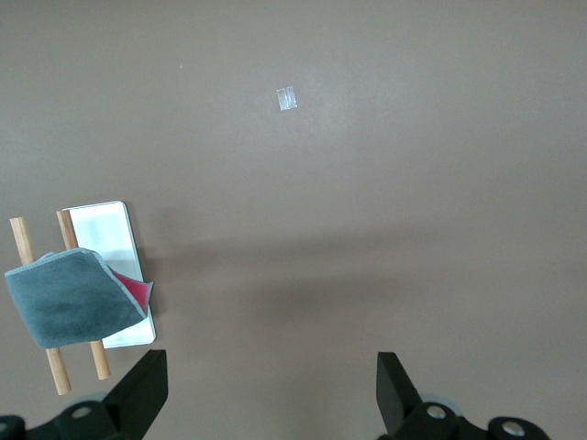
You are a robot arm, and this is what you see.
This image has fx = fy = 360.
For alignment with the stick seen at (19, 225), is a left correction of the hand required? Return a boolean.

True

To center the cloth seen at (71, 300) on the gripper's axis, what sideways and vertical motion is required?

The in-plane displacement from the gripper axis to the cloth seen at (71, 300) amounts to 28 centimetres left and 6 centimetres down.

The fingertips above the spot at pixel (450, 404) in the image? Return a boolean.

True.

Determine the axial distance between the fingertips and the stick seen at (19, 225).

Counting only the direction the gripper points, the stick seen at (19, 225) is ahead of the jaw tips by 28 centimetres.

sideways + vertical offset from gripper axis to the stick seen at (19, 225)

In the gripper's frame, pointing the fingers straight at the stick seen at (19, 225) calls for a shift of 33 centimetres left and 4 centimetres up.

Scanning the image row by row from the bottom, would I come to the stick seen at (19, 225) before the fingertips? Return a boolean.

False.

